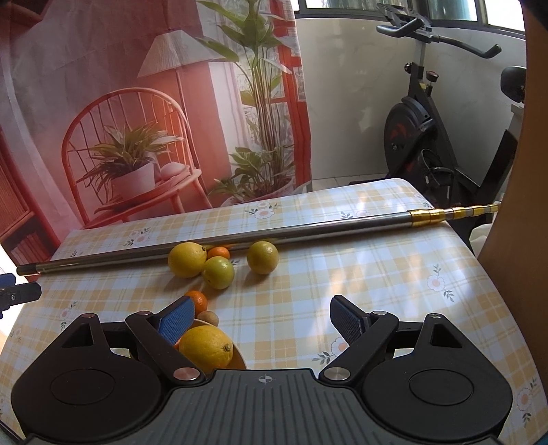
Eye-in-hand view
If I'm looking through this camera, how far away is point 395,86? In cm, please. 109.1 cm from the camera.
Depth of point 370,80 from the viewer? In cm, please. It's about 110.0 cm away.
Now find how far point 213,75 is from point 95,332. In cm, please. About 81.3 cm, straight-line.
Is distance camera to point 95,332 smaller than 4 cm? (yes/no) no
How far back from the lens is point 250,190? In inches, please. About 38.4 in from the camera.
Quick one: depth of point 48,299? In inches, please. I'd estimate 15.7 in.
